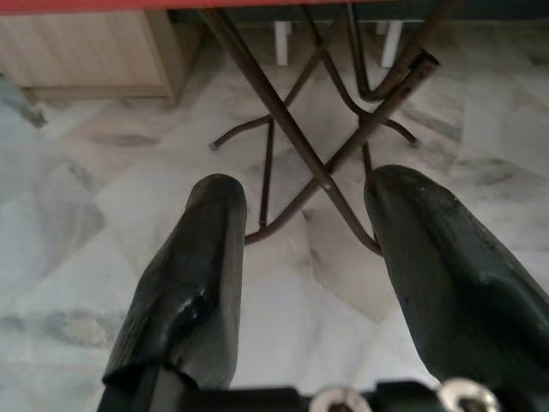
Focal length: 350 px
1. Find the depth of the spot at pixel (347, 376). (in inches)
Looks like 26.6in.
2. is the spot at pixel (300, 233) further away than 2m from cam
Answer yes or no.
no
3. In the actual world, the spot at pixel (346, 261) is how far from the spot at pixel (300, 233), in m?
About 0.131m, straight-line.
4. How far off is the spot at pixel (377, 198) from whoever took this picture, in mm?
It's roughly 96mm from the lens.
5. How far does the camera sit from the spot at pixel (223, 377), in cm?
7.7cm, roughly.
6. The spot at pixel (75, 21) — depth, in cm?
Depth: 96.9cm.
